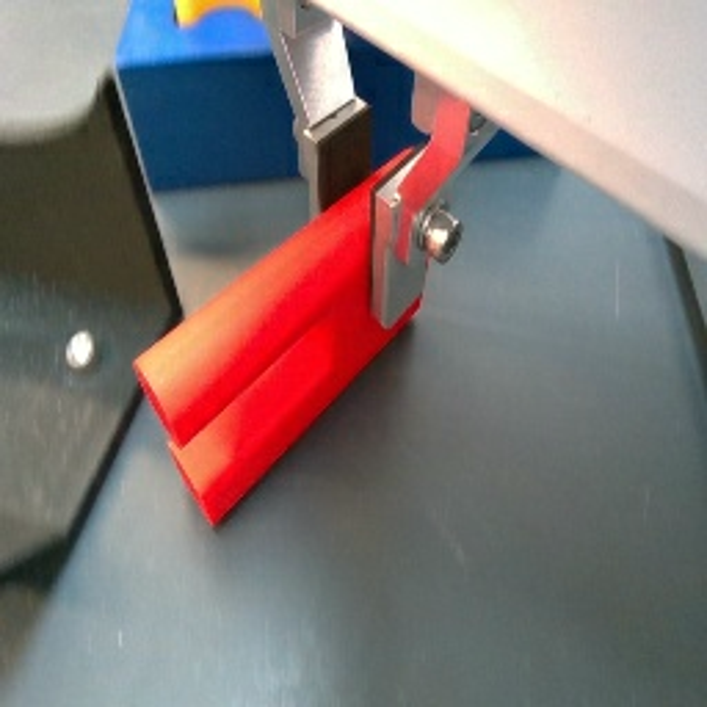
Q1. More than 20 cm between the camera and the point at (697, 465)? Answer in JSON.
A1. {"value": false}

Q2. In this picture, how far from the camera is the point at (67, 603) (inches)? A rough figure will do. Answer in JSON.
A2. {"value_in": 5}

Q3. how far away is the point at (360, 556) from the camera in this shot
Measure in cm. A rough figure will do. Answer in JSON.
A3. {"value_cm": 13}

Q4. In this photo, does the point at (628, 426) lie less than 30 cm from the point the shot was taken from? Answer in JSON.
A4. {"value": true}

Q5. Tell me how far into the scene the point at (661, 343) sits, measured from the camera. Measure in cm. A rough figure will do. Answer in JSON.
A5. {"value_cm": 18}

